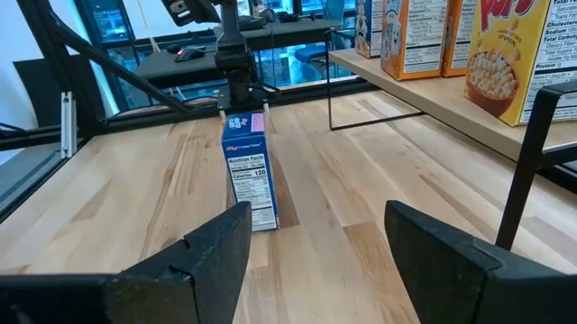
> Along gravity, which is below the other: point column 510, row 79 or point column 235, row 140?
point column 235, row 140
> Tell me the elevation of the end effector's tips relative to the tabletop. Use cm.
~16.4 centimetres
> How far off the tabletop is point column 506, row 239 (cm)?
~8.4 centimetres
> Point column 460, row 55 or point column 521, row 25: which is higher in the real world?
point column 521, row 25
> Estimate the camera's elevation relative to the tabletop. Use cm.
~23.5 centimetres
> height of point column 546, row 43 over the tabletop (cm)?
~20.0 centimetres
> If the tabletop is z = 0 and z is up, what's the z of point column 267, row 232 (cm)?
~0.0 centimetres
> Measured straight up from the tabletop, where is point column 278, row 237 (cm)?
~0.0 centimetres
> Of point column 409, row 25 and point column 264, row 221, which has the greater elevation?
point column 409, row 25
